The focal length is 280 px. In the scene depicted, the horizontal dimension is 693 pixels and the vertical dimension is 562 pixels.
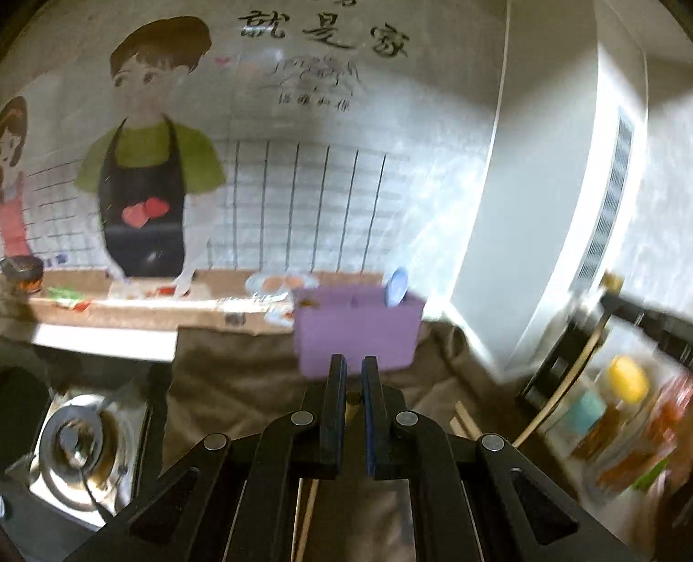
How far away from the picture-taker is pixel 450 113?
0.35m

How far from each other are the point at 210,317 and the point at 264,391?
0.17m

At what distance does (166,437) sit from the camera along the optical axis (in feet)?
0.81

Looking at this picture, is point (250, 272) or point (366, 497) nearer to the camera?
point (366, 497)

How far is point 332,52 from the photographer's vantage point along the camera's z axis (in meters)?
0.28

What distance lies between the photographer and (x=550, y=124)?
0.854 feet

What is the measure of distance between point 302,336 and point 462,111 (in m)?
0.41

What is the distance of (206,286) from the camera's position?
412 mm

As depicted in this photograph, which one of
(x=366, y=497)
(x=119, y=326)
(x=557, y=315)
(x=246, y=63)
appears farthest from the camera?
(x=119, y=326)

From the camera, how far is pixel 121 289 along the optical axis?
37.2 cm

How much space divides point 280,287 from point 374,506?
343 millimetres

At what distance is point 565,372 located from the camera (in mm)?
281

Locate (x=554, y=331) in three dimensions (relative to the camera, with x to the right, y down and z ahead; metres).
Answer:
(0.335, 0.080, 0.355)

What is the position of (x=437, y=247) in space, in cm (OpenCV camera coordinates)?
(15.8, -5.8, 46.8)

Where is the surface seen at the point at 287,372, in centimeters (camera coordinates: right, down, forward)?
(-8.5, 13.2, 38.4)

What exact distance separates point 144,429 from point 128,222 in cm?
29.8

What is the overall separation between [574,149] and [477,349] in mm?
346

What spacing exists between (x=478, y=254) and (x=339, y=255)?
0.785 ft

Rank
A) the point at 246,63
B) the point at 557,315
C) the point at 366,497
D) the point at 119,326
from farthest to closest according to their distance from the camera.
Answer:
1. the point at 119,326
2. the point at 557,315
3. the point at 246,63
4. the point at 366,497

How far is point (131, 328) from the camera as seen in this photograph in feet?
1.29

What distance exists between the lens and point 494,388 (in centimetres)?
34.8

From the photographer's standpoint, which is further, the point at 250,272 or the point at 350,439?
the point at 250,272

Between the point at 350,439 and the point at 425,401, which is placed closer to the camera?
the point at 350,439
